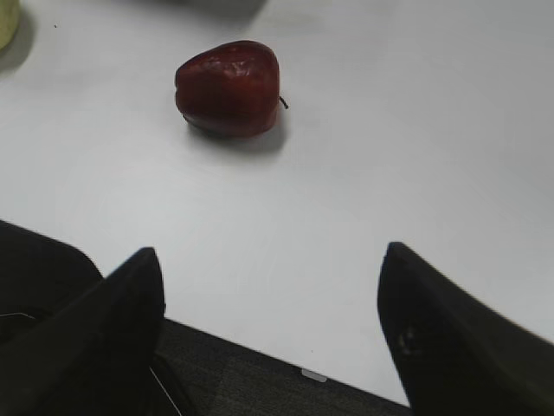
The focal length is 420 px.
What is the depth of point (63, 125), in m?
0.32
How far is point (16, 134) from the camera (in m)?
0.31
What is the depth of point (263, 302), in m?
0.28
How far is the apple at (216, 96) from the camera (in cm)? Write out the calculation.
True size ~ 7.3 cm
Edges: (177, 106), (279, 81)
Size in pixels = sqrt((279 - 177)**2 + (106 - 81)**2) = 105 px
Distance = focal length * true size / size in pixels = 420 * 7.3 / 105 = 29.2 cm
